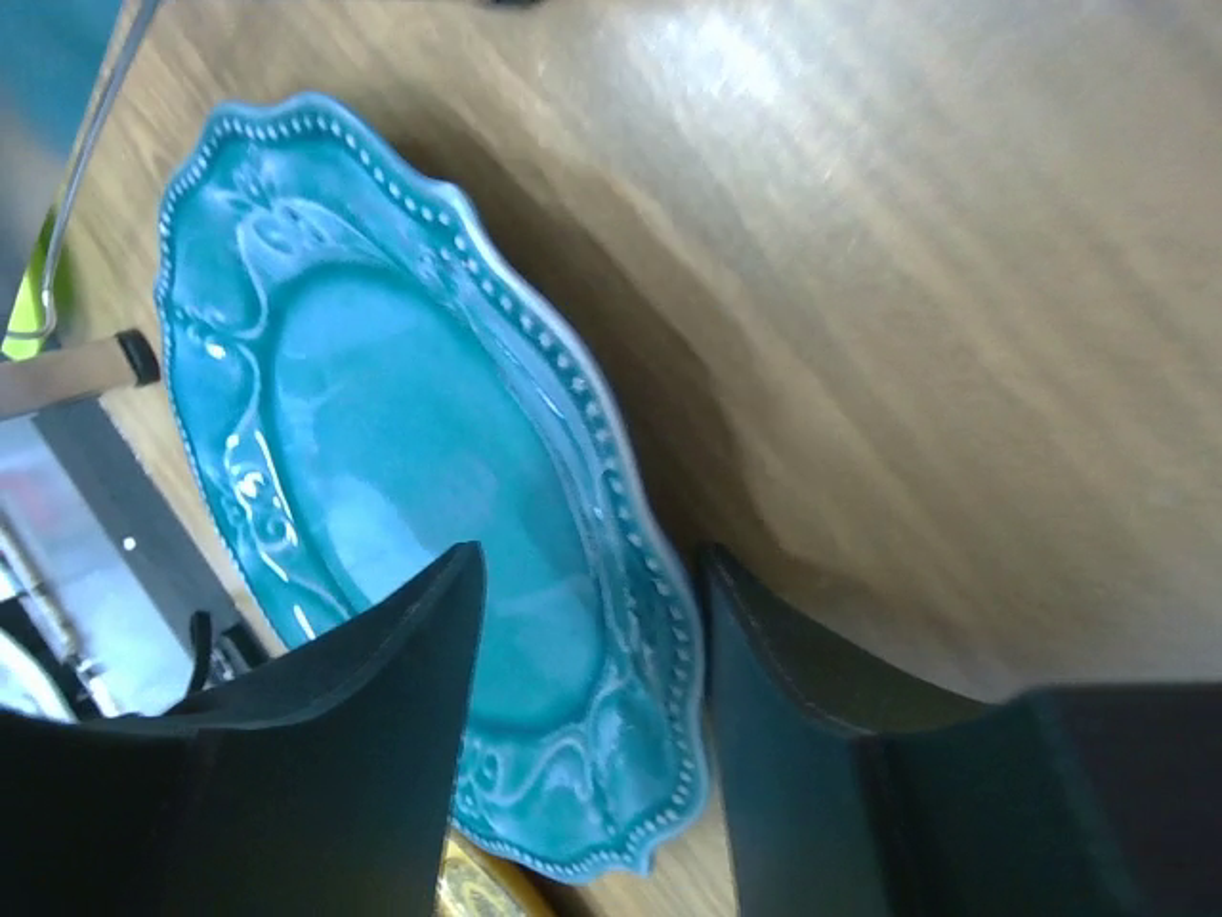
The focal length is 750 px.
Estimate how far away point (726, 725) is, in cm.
11.2
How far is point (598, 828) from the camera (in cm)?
17.2
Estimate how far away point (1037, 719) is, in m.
0.034
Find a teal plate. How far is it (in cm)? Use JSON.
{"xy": [384, 400], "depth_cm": 17.5}
